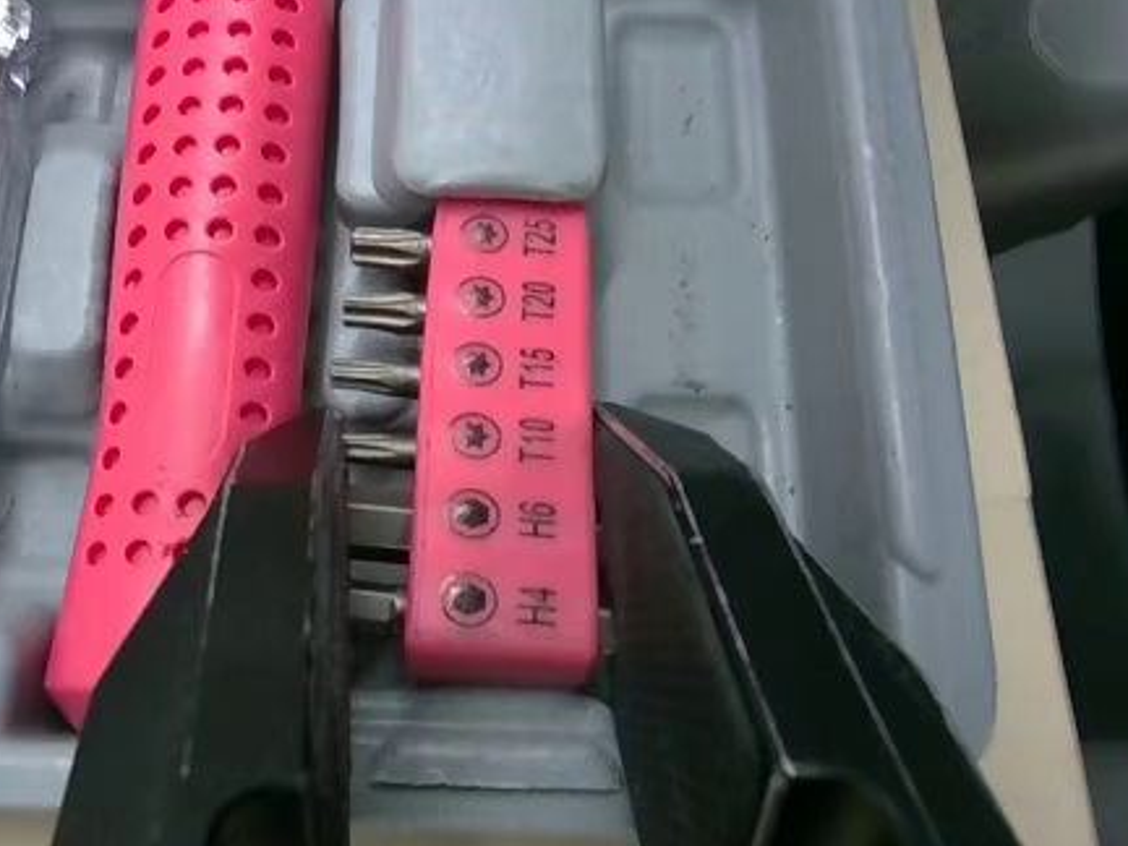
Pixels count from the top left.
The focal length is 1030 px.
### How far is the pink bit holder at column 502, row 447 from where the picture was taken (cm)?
9.5 cm.

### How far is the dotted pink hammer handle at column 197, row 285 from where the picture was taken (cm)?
9.8 cm.

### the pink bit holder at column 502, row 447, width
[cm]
1.6 cm.

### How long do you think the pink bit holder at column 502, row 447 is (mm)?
47 mm.

